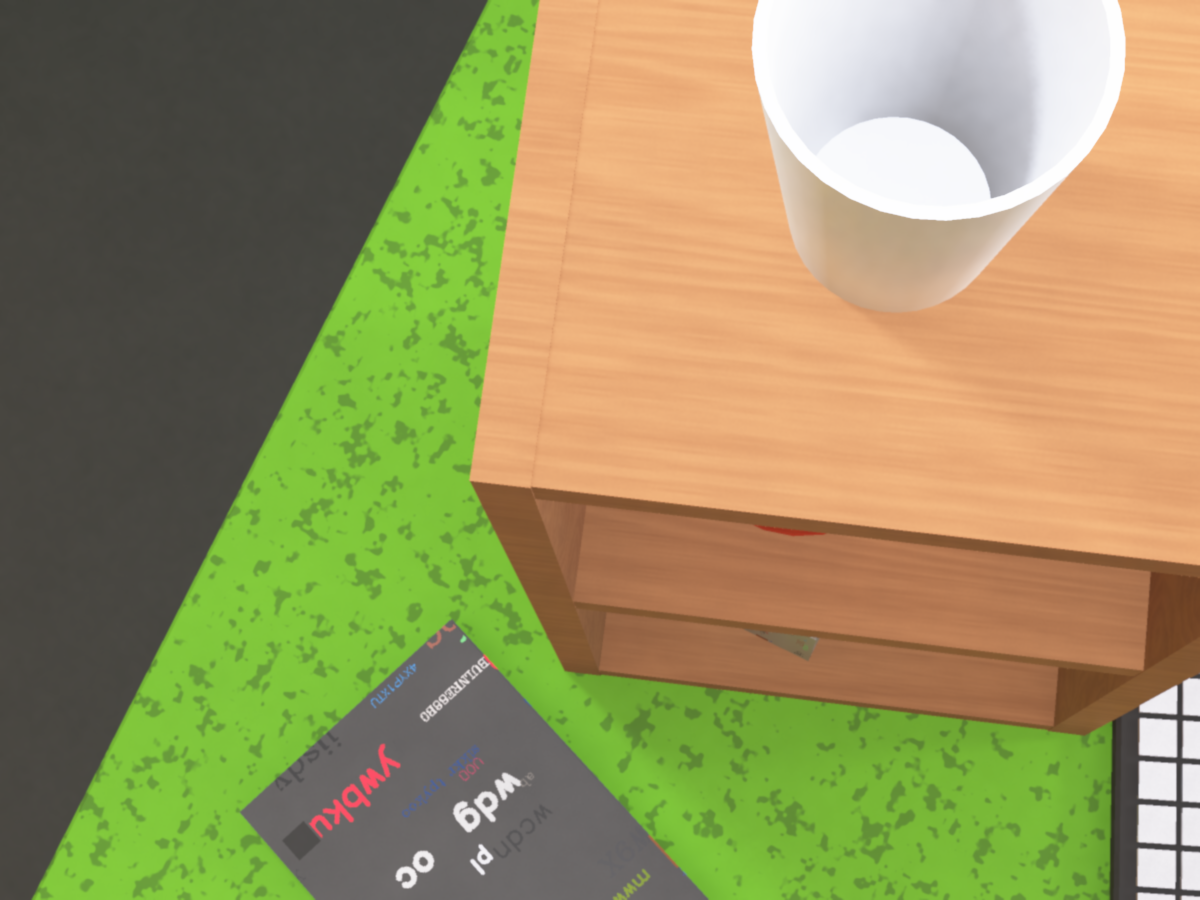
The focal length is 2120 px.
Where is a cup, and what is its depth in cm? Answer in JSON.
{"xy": [927, 130], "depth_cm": 58.8}
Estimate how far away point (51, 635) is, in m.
1.64
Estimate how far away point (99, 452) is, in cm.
166.9
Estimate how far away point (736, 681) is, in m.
0.95
